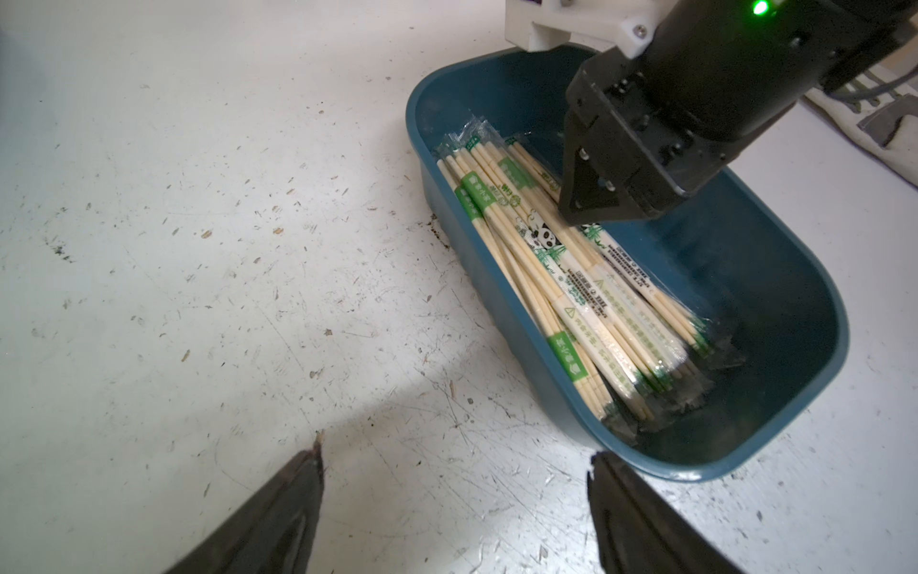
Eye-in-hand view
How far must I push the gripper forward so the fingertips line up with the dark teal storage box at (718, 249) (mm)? 137 millimetres
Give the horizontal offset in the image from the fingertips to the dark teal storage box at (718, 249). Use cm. 17.3 centimetres to the right
